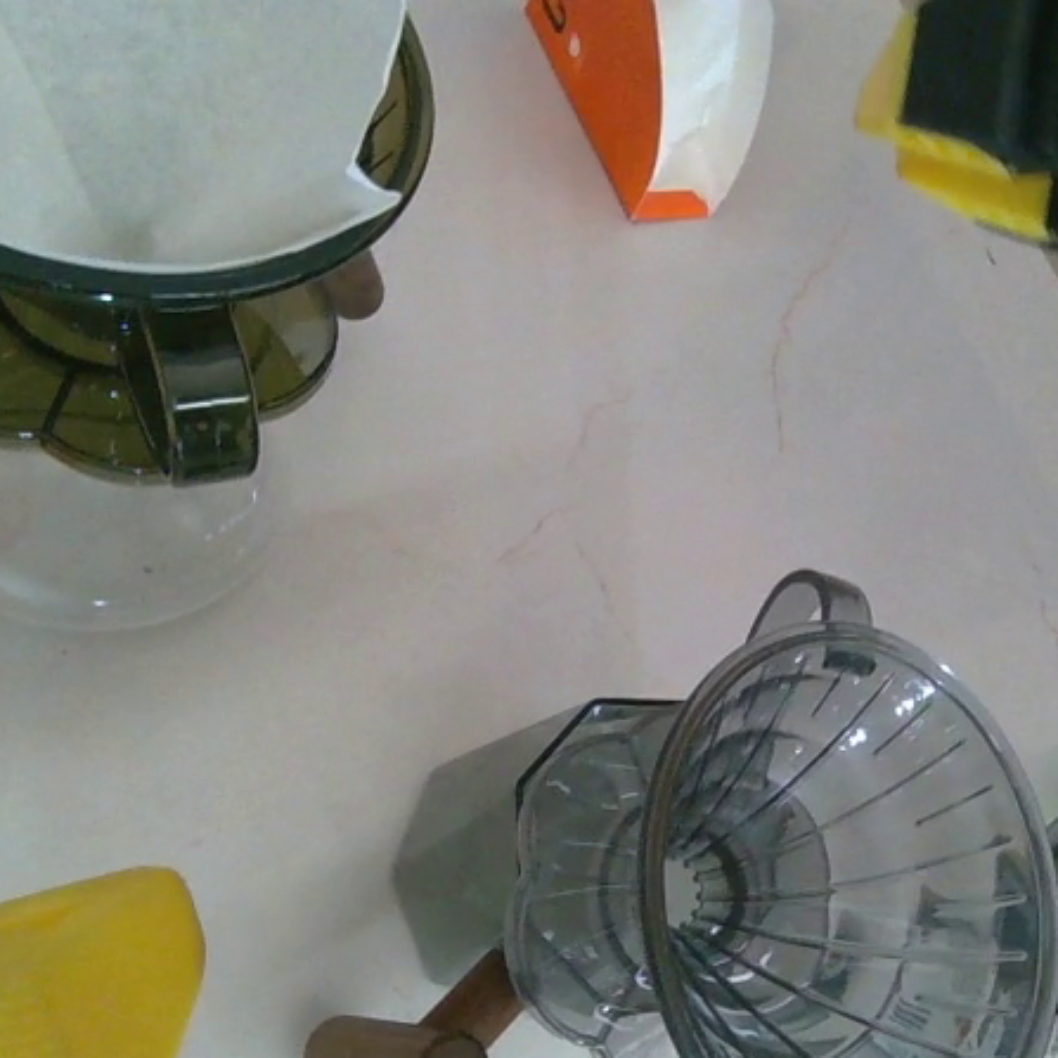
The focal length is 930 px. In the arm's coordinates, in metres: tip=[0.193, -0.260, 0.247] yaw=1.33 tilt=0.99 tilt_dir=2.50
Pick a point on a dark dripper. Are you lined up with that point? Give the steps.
Dark dripper: at (173, 356)
Where the gripper would land if lowered vertically: (277, 966)
Offset right in the image ≈ -0.056 m
Offset up in the image ≈ 0.083 m
Image right, in the arm's axes = (cos(yaw), sin(yaw)) = (cos(1.33), sin(1.33)) = (0.238, 0.971)
Image up, in the arm's axes = (-sin(yaw), cos(yaw)) = (-0.971, 0.238)
Move = offset right * image right + offset up * image up = -0.056 * (0.238, 0.971) + 0.083 * (-0.971, 0.238) = (-0.094, -0.035) m
Goal = tip + move = (0.193, -0.260) + (-0.094, -0.035) = (0.099, -0.295) m
Length of the move = sqrt((-0.094)^2 + (-0.035)^2) = 0.100 m
Lined up (within 0.02 m)? 0.100 >= 0.02, so no
